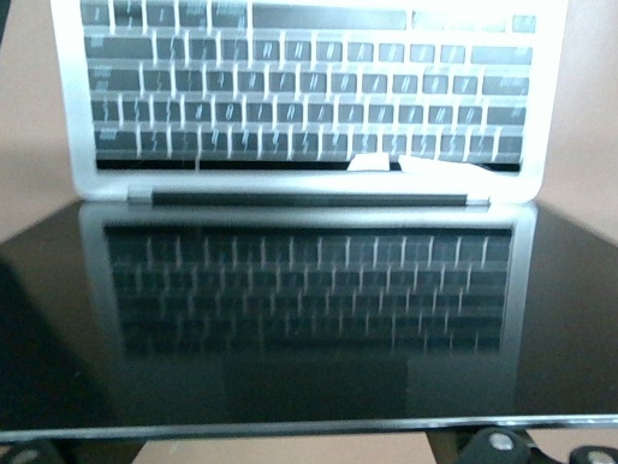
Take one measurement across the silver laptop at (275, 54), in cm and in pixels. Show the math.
Real span: about 30.2 cm
Edges: (58, 54), (559, 54)
Span in pixels = 559 - 58 = 501 px
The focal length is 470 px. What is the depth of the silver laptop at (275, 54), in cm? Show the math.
Depth = focal length * real span / span in pixels = 470 * 30.2 / 501 = 28.3 cm
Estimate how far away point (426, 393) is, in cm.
13.1
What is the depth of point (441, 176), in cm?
30.1
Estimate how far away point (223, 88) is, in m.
0.28
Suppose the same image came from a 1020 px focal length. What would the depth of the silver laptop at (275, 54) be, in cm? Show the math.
Depth = focal length * real span / span in pixels = 1020 * 30.2 / 501 = 61.5 cm
